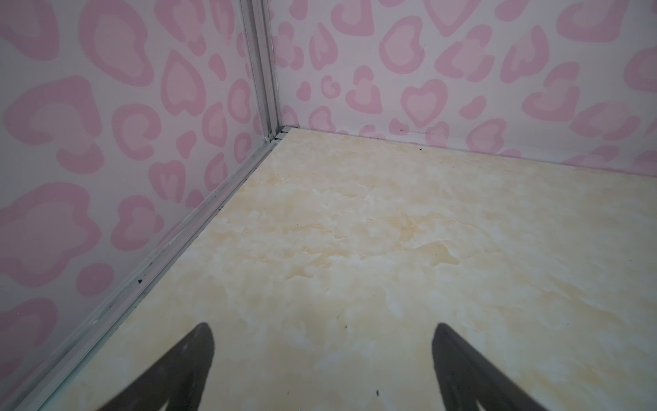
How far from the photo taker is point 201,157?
35.9 centimetres

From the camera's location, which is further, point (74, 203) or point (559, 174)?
point (559, 174)

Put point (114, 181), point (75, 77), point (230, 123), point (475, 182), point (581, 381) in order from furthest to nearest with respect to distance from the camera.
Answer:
point (230, 123) > point (475, 182) > point (114, 181) > point (75, 77) > point (581, 381)

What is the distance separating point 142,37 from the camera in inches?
9.87

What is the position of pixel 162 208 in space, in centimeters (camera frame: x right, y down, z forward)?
(-21.3, 0.4, 31.2)

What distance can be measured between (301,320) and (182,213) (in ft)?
0.823

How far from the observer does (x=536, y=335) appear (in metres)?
0.187

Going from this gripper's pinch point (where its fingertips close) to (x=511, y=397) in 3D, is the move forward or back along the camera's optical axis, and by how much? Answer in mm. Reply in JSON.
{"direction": "back", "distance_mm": 36}

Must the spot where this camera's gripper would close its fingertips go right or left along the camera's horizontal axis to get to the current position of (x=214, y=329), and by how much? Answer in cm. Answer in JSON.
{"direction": "left", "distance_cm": 8.9}

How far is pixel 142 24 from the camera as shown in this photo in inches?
9.81

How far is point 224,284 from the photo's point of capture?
8.92 inches

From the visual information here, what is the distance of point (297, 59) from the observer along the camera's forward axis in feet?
1.382

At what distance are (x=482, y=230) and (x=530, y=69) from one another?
247mm

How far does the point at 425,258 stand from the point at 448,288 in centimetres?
3.4

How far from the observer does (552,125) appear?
35.9 cm

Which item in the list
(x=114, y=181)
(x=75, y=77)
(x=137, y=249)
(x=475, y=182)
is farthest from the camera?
(x=475, y=182)

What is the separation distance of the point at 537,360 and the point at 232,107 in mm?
474

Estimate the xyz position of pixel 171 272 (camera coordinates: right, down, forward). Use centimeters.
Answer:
(-15.2, 6.4, 23.7)

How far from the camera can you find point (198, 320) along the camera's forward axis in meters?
0.203

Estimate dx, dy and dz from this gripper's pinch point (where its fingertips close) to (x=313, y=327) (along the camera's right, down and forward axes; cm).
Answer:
(-0.4, 4.6, 10.2)

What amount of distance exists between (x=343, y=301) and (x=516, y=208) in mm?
253

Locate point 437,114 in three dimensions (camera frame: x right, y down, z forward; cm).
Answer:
(20.6, -14.9, 40.0)

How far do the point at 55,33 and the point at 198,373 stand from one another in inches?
11.02

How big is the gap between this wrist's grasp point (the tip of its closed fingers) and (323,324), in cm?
11.3

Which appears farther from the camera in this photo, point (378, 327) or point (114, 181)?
point (114, 181)

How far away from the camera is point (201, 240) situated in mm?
265

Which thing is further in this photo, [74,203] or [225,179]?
[225,179]
